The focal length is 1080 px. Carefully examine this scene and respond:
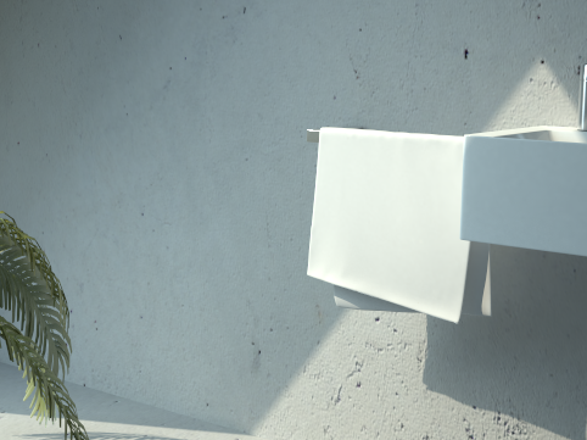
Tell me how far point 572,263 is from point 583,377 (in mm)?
250

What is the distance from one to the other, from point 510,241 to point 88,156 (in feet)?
5.19

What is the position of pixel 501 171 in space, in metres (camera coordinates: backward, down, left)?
(-2.05, -0.09, -0.39)

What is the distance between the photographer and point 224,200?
295cm

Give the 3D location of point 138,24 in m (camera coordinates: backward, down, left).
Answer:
(-3.06, -0.56, 0.45)

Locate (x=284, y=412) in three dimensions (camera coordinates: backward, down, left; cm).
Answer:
(-292, 51, 3)

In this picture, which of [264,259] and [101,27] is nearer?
[264,259]

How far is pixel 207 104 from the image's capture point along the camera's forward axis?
9.68 ft

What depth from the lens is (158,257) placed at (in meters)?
3.12

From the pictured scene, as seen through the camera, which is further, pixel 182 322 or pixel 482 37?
pixel 182 322

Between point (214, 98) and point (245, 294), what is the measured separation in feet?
1.78

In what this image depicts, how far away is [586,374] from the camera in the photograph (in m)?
2.43

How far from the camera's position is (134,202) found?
3.15 meters

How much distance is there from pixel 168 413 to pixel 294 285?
0.60 metres

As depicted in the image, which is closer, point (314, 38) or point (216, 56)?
point (314, 38)

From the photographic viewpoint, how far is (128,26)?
121 inches

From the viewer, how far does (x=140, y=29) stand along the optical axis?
3062 mm

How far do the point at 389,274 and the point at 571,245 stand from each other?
546mm

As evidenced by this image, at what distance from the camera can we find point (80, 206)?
10.8ft

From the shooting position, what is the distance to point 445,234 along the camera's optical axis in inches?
92.7

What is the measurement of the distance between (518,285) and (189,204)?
0.98 metres

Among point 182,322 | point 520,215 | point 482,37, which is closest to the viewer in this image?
point 520,215

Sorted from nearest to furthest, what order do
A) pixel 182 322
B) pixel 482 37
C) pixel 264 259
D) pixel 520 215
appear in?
pixel 520 215 → pixel 482 37 → pixel 264 259 → pixel 182 322
